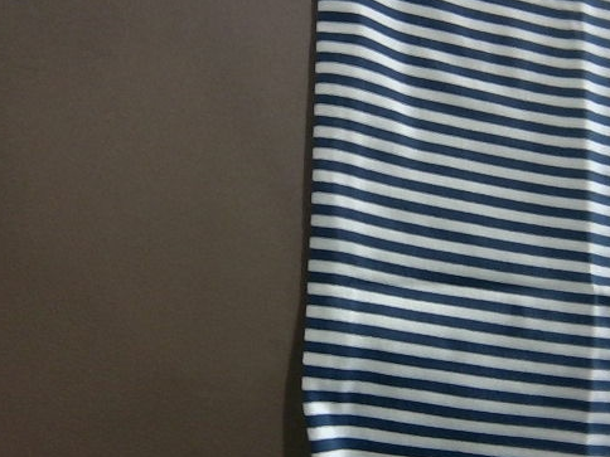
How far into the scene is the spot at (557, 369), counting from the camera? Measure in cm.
17.7 centimetres

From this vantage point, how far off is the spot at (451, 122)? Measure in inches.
7.1 inches

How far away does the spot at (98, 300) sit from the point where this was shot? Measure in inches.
6.3 inches

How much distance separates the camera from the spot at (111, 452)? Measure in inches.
6.2 inches

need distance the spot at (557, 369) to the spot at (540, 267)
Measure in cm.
3.1 centimetres

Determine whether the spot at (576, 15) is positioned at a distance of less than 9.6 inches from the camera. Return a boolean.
True

